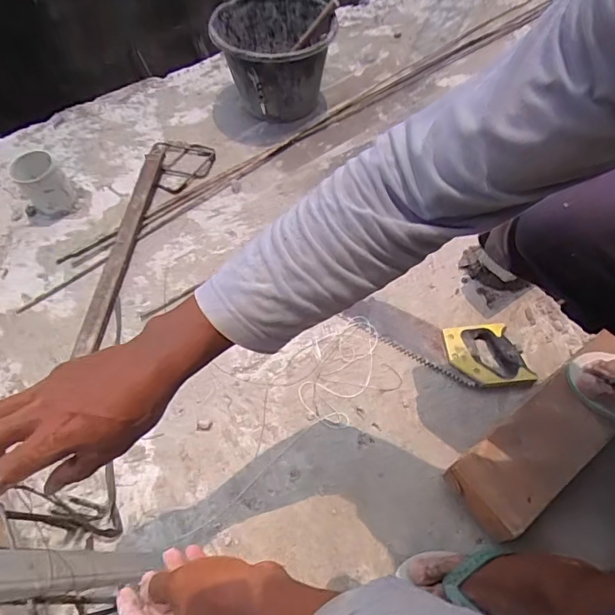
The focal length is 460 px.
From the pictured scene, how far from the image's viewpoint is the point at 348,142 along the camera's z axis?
1.067 m

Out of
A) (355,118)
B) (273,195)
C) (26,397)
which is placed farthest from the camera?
(355,118)

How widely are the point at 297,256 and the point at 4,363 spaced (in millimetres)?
742

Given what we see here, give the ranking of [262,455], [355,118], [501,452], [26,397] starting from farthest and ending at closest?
1. [355,118]
2. [262,455]
3. [501,452]
4. [26,397]

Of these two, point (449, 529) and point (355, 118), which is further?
point (355, 118)

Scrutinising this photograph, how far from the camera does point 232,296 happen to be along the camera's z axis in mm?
352

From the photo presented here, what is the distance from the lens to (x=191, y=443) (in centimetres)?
75.4

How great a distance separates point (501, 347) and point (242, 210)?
0.592m

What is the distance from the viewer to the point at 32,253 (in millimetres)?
952

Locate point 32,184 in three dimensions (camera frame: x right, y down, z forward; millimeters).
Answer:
(-542, -244, 911)

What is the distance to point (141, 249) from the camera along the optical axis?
0.937m

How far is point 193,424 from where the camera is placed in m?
0.766

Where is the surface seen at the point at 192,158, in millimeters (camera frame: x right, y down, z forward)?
(-267, -348, 1061)

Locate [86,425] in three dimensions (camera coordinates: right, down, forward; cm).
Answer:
(-15.7, 8.4, 33.3)

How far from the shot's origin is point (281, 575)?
14.16 inches

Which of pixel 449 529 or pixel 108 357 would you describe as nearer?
pixel 108 357

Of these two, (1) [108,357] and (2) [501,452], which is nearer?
(1) [108,357]

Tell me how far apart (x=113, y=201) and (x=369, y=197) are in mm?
847

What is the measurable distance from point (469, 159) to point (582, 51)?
79 mm

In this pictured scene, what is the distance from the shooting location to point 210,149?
3.513 feet

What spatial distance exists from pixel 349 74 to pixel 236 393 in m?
0.932

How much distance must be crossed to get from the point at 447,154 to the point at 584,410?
1.884 feet

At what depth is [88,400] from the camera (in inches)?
13.35
